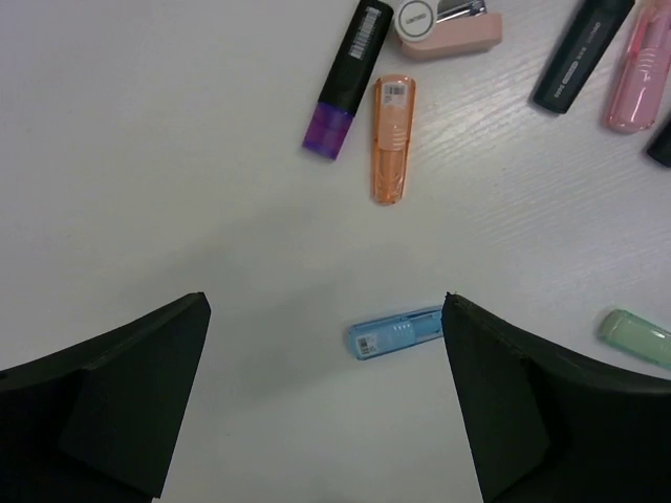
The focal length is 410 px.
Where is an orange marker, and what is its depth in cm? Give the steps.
Pixel: (394, 89)
Edge pixels: (390, 204), (396, 75)
Size in pixels = sqrt((396 - 390)^2 + (204 - 75)^2) = 129 px
Real size ≈ 8.4 cm
Depth = focal length * real size / size in pixels = 410 * 8.4 / 129 = 26.7 cm
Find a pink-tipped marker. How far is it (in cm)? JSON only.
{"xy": [636, 99], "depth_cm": 25.8}
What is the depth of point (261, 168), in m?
0.30
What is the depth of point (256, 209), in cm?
30.4
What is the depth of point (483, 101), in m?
0.28
